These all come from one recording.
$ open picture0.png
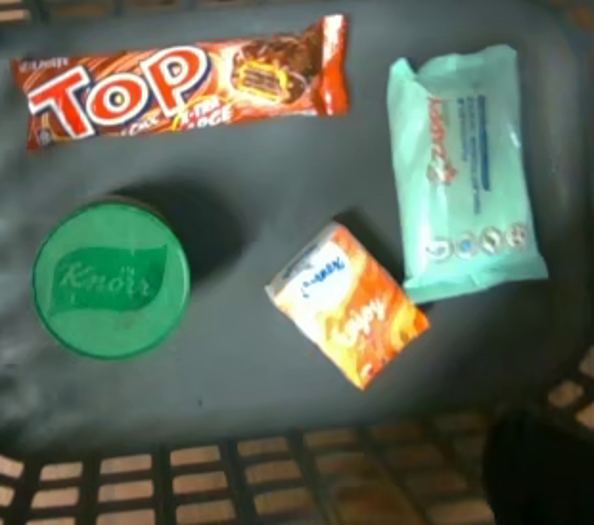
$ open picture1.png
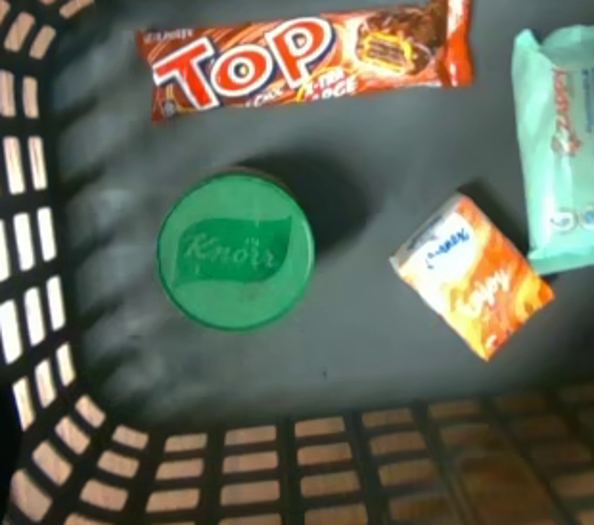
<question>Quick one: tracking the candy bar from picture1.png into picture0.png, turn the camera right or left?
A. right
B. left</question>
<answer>B</answer>
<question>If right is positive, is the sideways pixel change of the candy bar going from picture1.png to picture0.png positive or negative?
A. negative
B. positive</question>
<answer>A</answer>
